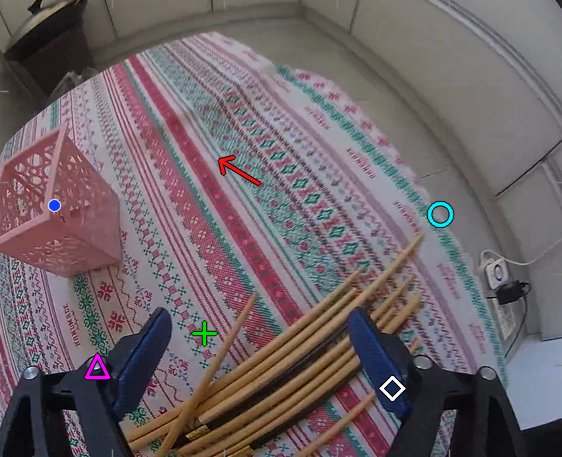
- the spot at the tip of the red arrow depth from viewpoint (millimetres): 229
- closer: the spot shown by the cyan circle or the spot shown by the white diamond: spot shown by the white diamond
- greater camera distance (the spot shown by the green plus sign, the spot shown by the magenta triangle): spot shown by the green plus sign
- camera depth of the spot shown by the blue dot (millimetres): 101
